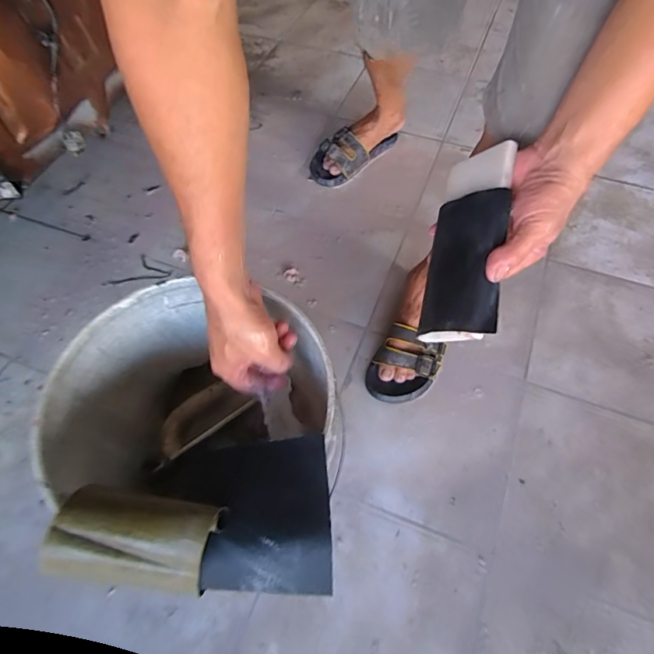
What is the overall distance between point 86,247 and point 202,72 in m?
0.798

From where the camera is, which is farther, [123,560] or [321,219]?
[321,219]

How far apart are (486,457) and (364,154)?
72.3 cm

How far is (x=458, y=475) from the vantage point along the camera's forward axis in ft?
2.331

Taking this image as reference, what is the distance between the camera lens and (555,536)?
66.0cm

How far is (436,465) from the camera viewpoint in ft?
2.376

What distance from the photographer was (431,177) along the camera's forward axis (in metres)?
1.065

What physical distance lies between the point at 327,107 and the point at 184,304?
0.847m

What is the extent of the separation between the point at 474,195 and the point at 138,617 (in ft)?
2.290

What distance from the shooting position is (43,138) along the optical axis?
2.039ft

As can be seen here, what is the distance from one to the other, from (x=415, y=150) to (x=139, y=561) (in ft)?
3.428

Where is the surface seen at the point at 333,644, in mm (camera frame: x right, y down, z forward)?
(9, 433, 616)

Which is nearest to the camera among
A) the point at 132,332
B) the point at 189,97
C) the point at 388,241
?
the point at 189,97

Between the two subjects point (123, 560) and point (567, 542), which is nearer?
point (123, 560)

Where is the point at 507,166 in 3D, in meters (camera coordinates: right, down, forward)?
(0.169, -0.151, 0.420)

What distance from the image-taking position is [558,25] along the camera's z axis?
0.396 metres

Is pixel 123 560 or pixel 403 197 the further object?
pixel 403 197

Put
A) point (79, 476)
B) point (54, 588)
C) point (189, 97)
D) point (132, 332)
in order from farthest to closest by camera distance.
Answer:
point (54, 588) → point (132, 332) → point (79, 476) → point (189, 97)

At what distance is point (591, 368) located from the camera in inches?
30.99

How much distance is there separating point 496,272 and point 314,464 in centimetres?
23.5

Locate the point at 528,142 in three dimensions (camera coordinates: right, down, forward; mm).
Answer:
(199, -182, 442)

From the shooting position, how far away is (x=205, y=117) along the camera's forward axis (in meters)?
0.328

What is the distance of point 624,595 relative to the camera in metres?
0.626
